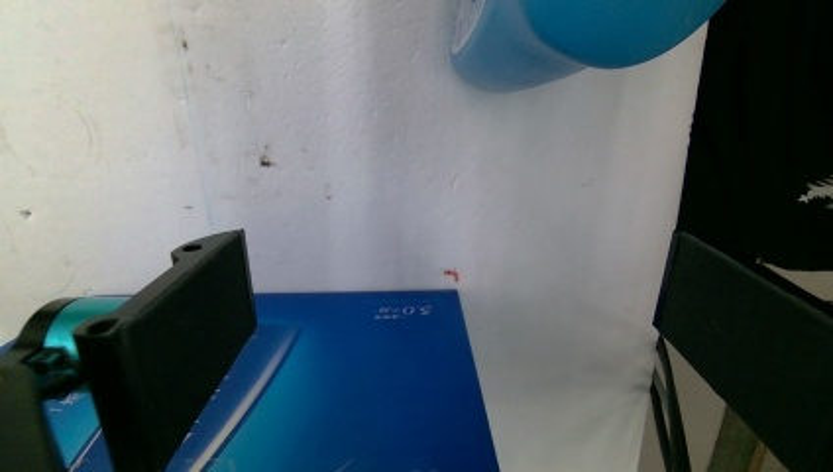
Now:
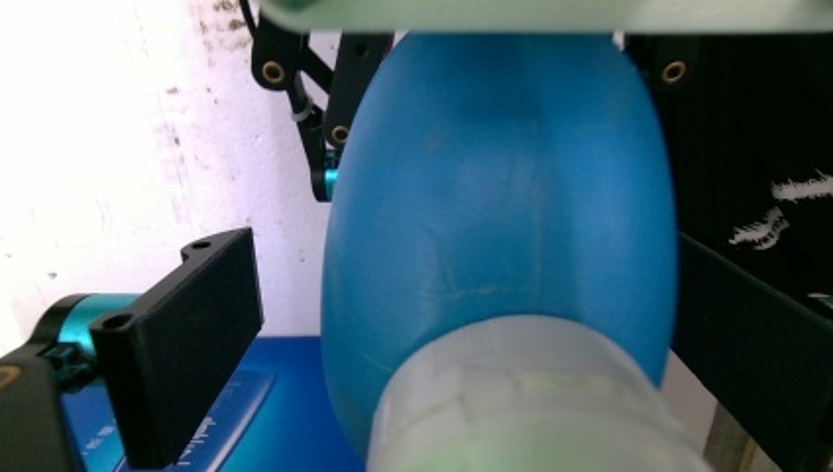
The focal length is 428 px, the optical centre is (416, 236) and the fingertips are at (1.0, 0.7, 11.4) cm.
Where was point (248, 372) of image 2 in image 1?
[266, 326]
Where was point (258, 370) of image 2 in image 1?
[277, 324]
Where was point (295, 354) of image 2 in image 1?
[321, 309]
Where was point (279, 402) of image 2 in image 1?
[308, 352]
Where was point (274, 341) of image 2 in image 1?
[293, 296]
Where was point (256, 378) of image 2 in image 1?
[276, 332]
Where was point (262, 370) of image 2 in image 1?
[282, 324]
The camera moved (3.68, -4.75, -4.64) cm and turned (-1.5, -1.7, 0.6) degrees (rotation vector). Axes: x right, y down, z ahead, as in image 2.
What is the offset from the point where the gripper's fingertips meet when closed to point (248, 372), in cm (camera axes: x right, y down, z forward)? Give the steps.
Same point in image 1: (266, 326)
Lens distortion: small
Corrected for the turn = (266, 326) rotated by (1.5, 1.7, -0.6) degrees = (282, 315)
Shift in y = 315 − 372 = -57 px
Pixels from centre = 315 − 236 = 79 px
Depth = (focal length × move down − pixels from centre × move ahead) / shift = (428 × (-4.75) − 79 × (-4.64)) / (-57) = (-2033 − (-366.56)) / (-57) = -1666.44 / (-57) = 29.2 cm
Right of the camera = (x − centre x) × depth / focal length = (248 − 416) × 29.2 / 428 = -11.5 cm
Down from the camera = (y − centre y) × depth / focal length = (372 − 236) × 29.2 / 428 = 9.3 cm
From the fingertips = (right, down, depth) − fingertips = (-11.5, 9.3, 29.2) − (1.0, 0.7, 11.4) = (-12.5, 8.6, 17.8) cm
Between the fingers? no
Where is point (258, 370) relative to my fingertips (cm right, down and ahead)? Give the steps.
Same point in image 1: (277, 324)
Lens distortion: small
Corrected for the turn = (277, 324) rotated by (1.5, 1.7, -0.6) degrees = (292, 313)
Shift in y = 313 − 370 = -57 px
Pixels from centre = 313 − 236 = 77 px
Depth = (focal length × move down − pixels from centre × move ahead) / shift = (428 × (-4.75) − 77 × (-4.64)) / (-57) = (-2033 − (-357.28)) / (-57) = -1675.72 / (-57) = 29.4 cm
Right of the camera ≈ -10.9 cm
Down from the camera ≈ 9.3 cm
From the fingertips = (right, down, depth) − fingertips = (-10.9, 9.3, 29.4) − (1.0, 0.7, 11.4) = (-11.9, 8.6, 18.0) cm
Between the fingers? no
